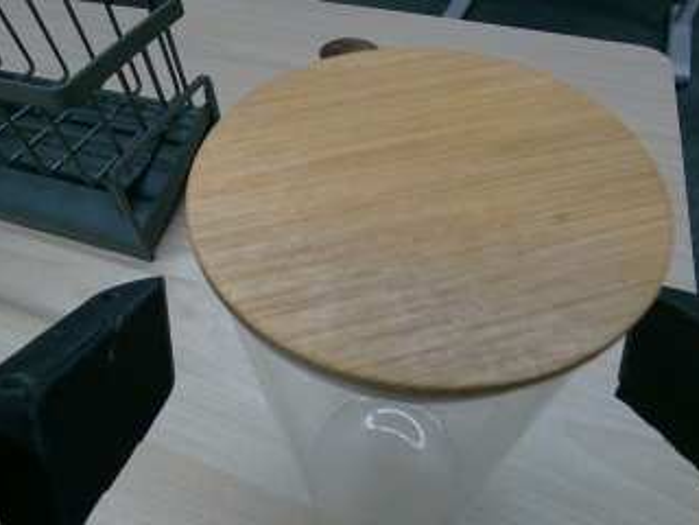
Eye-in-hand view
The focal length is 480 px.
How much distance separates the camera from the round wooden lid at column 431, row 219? approximately 69 mm
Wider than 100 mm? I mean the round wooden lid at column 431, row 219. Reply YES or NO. NO
